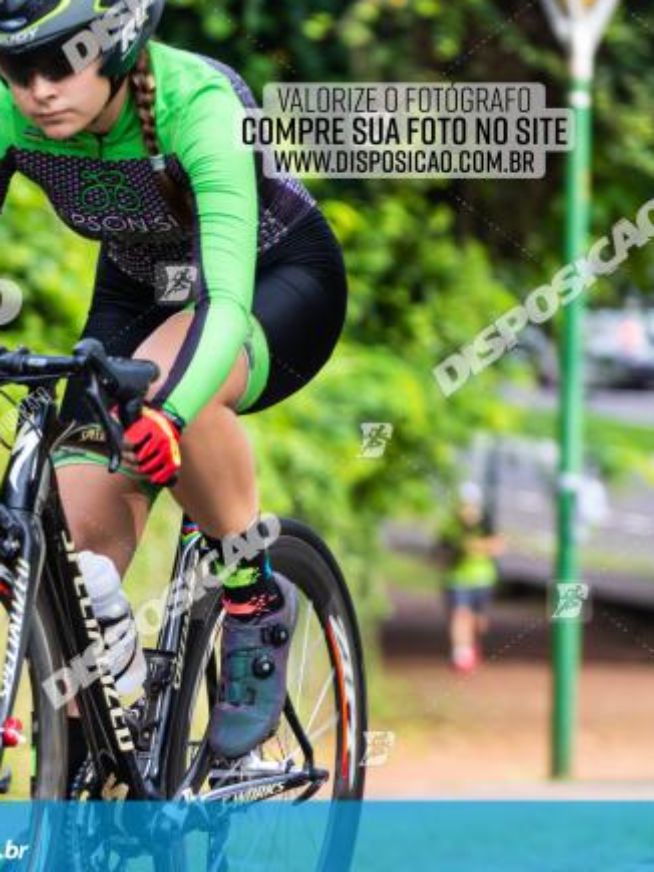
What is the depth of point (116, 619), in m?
10.48
